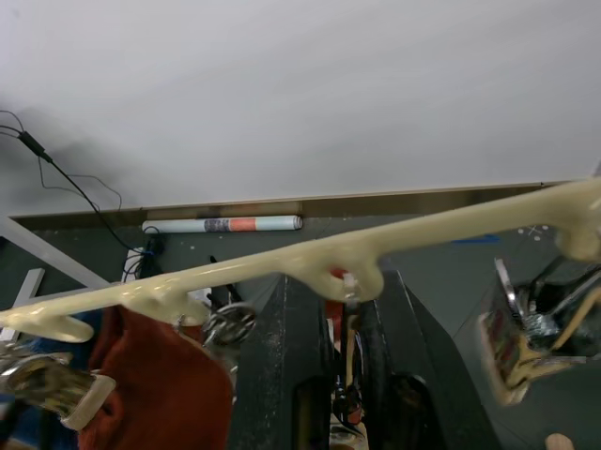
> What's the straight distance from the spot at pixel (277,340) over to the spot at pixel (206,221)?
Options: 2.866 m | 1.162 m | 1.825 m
1.162 m
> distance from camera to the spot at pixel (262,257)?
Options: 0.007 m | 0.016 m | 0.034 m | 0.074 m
0.074 m
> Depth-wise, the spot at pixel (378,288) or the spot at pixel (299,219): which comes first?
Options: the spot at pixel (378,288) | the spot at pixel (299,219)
the spot at pixel (378,288)
